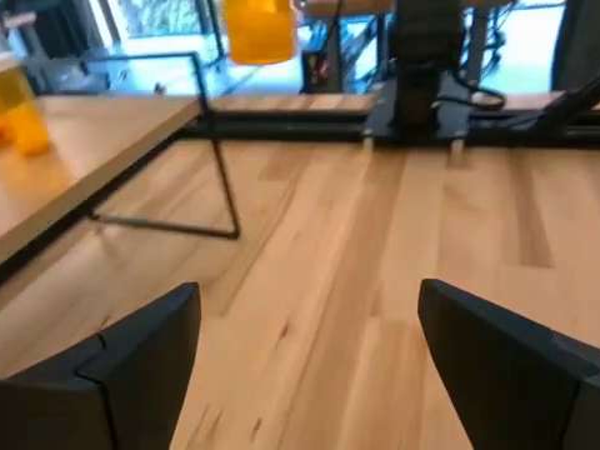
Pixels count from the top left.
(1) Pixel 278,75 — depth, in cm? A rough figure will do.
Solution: Around 338cm
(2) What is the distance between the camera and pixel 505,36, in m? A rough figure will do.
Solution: Around 3.23m
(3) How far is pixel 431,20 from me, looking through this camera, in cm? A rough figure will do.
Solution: Around 45cm
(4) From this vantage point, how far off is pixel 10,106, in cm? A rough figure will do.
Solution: Around 25cm
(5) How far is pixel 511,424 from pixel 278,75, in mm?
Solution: Around 3551mm
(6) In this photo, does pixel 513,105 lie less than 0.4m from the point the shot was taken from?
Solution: Nope
